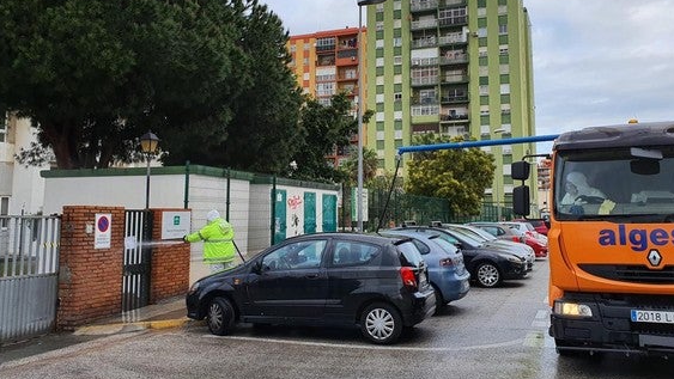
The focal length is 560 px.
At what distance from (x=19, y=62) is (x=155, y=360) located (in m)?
10.0

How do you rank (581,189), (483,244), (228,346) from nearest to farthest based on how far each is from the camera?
(581,189) → (228,346) → (483,244)

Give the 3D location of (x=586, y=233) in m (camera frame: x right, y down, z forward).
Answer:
(2.56, 0.46, 5.77)

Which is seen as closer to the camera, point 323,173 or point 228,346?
point 228,346

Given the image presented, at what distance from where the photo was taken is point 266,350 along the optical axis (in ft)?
23.9

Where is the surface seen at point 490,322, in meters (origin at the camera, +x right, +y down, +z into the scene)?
(2.51, 2.17, 9.15)

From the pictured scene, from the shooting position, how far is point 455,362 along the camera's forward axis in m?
6.60

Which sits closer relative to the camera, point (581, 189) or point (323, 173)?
point (581, 189)

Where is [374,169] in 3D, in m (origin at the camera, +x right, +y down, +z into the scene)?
(4.59, -2.52, 69.12)

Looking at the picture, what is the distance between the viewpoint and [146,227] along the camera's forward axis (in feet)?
34.8

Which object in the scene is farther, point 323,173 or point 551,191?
point 323,173

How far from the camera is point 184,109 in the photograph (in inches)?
706

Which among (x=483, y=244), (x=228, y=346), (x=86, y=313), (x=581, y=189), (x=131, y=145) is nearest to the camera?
(x=581, y=189)

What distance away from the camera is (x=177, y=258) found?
11318 millimetres

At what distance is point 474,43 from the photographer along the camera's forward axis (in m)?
79.6

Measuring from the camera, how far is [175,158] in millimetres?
19978

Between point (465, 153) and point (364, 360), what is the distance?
37126 mm

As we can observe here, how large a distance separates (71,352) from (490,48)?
7880cm

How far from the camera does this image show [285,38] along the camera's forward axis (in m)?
23.1

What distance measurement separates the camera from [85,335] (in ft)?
27.9

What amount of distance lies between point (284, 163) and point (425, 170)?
2035 cm

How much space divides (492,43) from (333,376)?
260 ft

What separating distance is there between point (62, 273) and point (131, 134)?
36.0 feet
